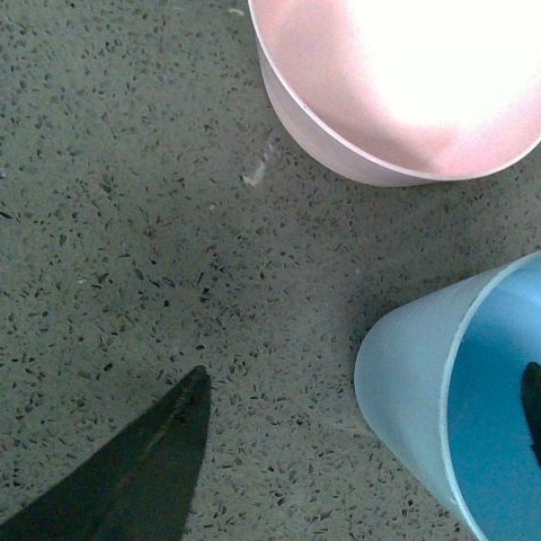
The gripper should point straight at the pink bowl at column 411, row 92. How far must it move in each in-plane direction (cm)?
2.8 cm to the right, 4.1 cm up
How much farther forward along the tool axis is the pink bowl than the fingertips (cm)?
13.3 cm
